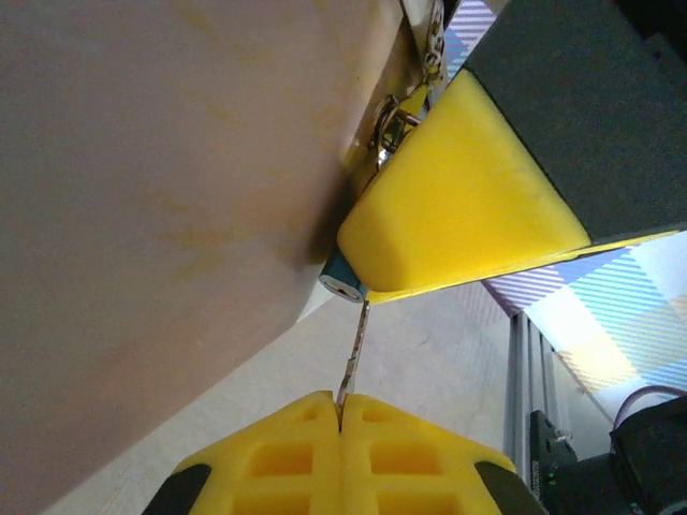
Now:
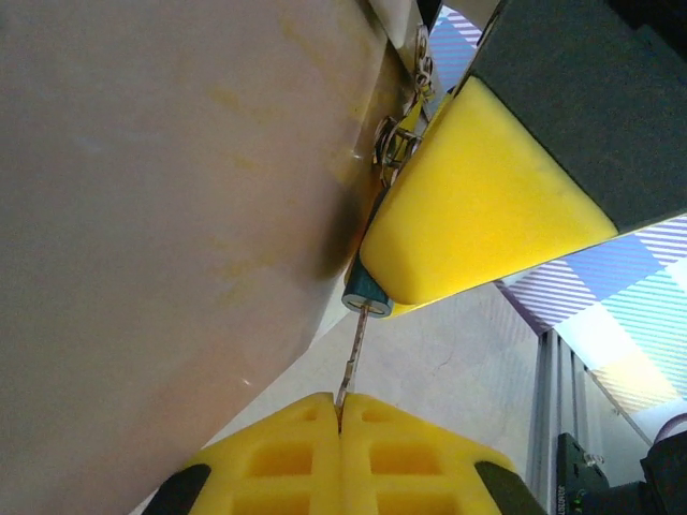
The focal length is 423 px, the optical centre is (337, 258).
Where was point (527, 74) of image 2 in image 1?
moved
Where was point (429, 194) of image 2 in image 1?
moved
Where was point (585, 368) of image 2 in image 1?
[552, 349]
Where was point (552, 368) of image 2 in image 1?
[523, 349]
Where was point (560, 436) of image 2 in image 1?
[533, 413]
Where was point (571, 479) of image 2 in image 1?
[544, 453]
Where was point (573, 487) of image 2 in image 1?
[546, 462]
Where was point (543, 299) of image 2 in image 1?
[514, 283]
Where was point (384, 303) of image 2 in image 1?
moved
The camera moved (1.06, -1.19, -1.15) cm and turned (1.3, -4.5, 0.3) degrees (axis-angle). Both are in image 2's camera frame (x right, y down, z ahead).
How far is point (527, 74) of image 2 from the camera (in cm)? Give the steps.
Same point in image 1: it moved, so can't triangulate
Depth: about 7.5 cm
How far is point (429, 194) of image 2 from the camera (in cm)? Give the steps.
Same point in image 1: it moved, so can't triangulate
Depth: about 7.9 cm
